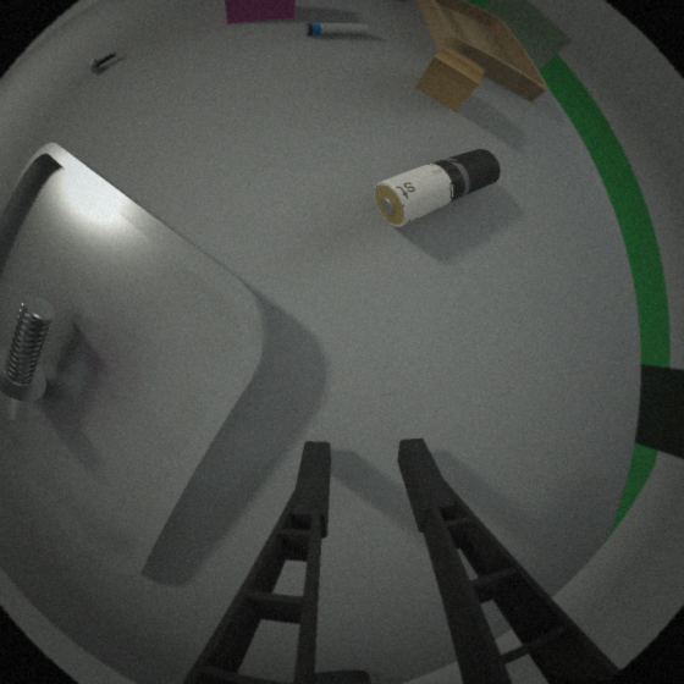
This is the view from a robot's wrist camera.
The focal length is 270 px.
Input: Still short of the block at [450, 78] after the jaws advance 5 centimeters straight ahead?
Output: No
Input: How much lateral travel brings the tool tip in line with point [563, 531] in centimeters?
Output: 22.8 centimeters right
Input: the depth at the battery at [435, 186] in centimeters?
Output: 9.4 centimeters
